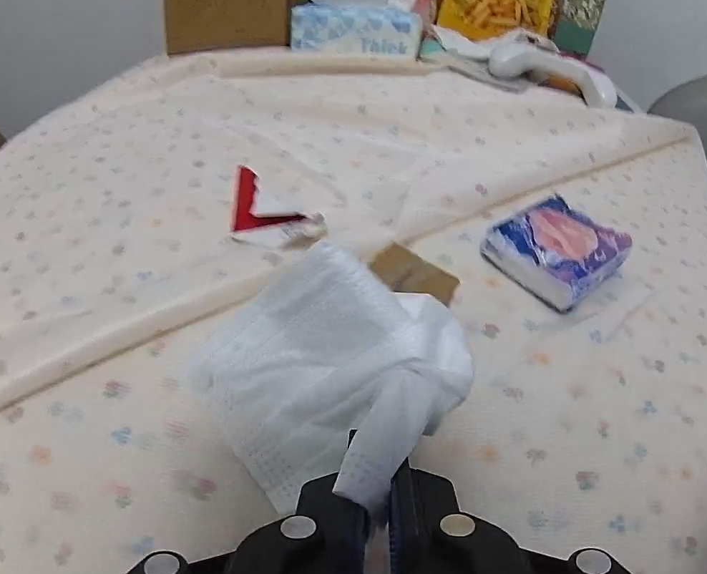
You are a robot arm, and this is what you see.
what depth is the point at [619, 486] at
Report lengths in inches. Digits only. 5.0
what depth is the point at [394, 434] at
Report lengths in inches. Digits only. 3.9
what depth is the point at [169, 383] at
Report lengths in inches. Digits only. 5.9
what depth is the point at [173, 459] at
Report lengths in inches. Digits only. 5.1
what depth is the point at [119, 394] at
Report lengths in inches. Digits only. 5.7
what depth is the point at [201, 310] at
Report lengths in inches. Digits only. 6.8
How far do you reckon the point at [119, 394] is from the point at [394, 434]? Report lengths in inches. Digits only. 4.3
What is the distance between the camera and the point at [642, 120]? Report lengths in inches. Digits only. 13.6
